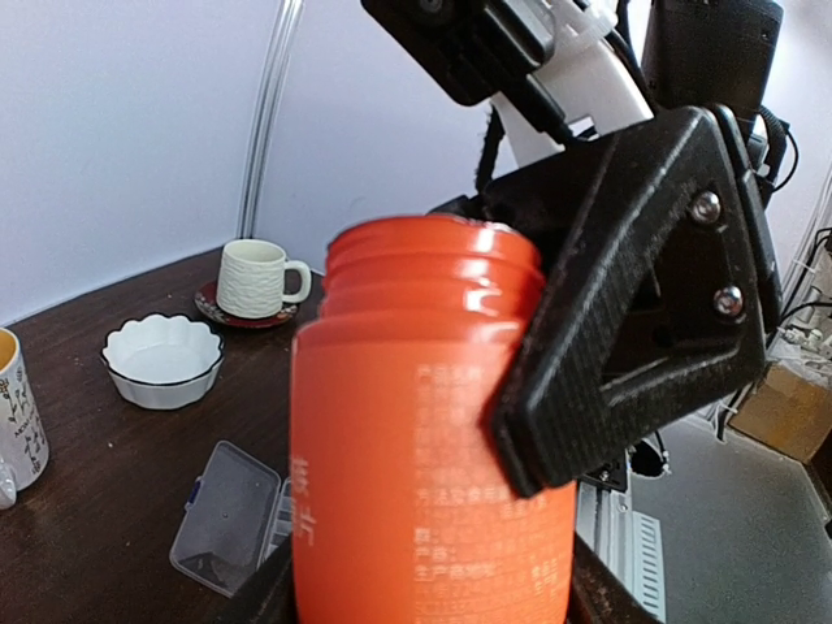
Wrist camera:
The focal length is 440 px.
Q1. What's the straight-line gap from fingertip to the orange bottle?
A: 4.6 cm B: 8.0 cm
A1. A

